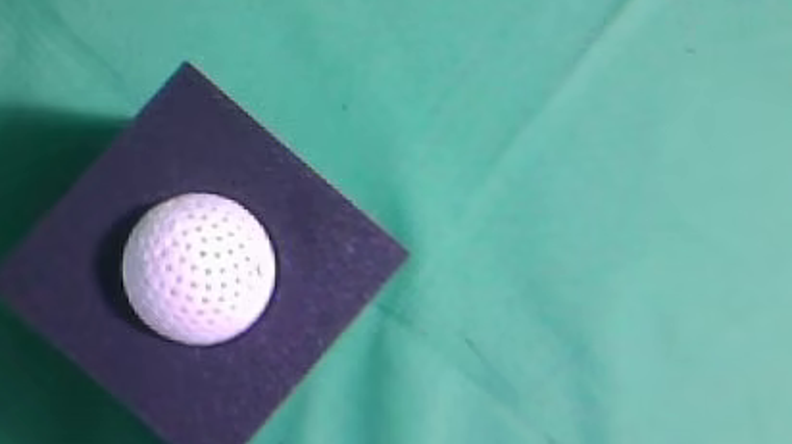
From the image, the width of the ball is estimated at 0.040m.
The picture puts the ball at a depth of 0.239m.
